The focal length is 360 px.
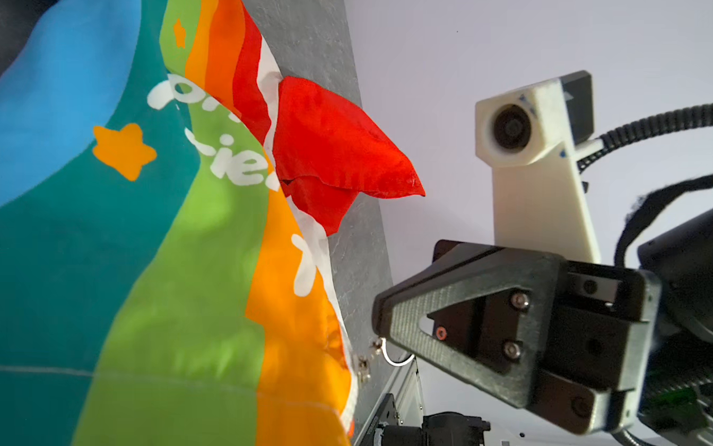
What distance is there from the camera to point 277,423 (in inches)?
2.69

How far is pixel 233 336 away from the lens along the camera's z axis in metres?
0.078

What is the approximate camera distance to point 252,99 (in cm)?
31.7

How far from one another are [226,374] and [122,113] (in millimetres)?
100

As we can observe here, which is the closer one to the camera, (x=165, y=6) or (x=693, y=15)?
(x=165, y=6)

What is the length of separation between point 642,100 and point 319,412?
78.5cm

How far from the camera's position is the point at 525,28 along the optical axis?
705 mm

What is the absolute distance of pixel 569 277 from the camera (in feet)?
0.579

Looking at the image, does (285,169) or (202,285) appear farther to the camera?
(285,169)

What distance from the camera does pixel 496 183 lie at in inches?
8.17

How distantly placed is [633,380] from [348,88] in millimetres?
604

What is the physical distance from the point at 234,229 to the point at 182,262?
0.064 ft

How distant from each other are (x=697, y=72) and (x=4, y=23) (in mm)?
849

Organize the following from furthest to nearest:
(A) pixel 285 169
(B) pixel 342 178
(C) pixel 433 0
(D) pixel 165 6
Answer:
1. (C) pixel 433 0
2. (B) pixel 342 178
3. (A) pixel 285 169
4. (D) pixel 165 6

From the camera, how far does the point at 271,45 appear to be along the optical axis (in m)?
0.418

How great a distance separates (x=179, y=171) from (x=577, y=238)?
0.581 feet

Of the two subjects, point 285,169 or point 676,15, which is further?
point 676,15

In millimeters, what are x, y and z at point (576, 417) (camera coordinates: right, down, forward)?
(89, 75, 153)

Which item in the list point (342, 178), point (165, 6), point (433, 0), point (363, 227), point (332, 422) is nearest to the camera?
point (332, 422)

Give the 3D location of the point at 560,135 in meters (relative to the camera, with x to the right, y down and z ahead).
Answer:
(0.089, -0.035, 0.176)

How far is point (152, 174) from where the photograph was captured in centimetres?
10.6

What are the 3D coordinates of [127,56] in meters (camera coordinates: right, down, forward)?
(-0.093, -0.063, 0.139)

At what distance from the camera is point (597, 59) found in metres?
0.678
